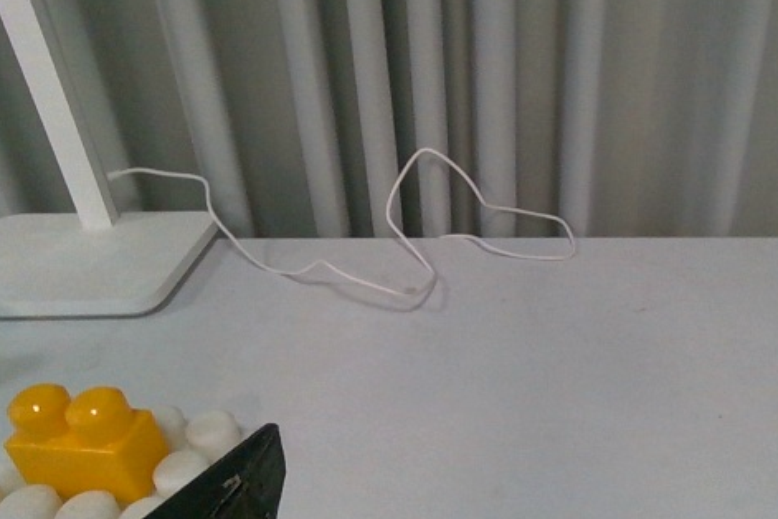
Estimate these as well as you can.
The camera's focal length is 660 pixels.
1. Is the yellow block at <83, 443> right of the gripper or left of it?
left
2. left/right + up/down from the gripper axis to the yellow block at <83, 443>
left by 7.5 inches, down by 5.4 inches
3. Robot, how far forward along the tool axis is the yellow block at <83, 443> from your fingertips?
around 5.7 inches
